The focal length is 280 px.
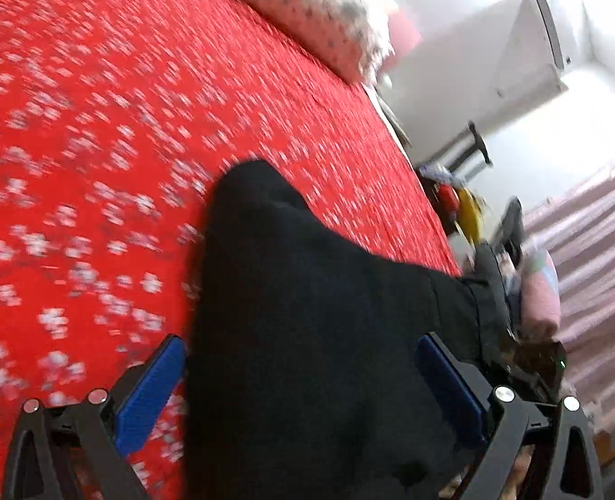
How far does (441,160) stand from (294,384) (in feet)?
7.353

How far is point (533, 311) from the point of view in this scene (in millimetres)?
1030

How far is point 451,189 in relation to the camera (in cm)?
163.4

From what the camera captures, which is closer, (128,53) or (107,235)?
(107,235)

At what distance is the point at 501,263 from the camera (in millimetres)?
1277

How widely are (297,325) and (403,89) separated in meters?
2.210

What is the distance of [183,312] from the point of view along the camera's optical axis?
0.428 ft

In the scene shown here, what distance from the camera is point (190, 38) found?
0.305 meters

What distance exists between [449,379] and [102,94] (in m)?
0.281

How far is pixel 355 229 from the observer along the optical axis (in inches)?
14.32

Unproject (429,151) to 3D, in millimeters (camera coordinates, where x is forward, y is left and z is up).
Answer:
(2276, -1105, 900)

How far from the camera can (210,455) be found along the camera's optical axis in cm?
9.0

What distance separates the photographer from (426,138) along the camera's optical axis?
2.173m

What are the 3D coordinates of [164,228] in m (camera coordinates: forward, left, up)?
(0.152, 0.085, 0.013)

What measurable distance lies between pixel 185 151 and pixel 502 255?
164.7 centimetres

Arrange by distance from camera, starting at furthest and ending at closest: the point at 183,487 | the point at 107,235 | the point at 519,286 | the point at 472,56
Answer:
the point at 472,56 > the point at 519,286 > the point at 107,235 > the point at 183,487

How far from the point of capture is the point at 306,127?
1.393 feet

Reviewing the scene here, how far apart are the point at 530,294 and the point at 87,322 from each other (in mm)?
1600

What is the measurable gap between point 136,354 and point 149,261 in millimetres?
54

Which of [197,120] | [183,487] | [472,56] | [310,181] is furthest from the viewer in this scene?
[472,56]

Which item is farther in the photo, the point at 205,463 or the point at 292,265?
the point at 292,265

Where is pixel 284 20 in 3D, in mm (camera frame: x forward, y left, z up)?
(756, 76, 829)

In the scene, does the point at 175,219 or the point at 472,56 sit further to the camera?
the point at 472,56
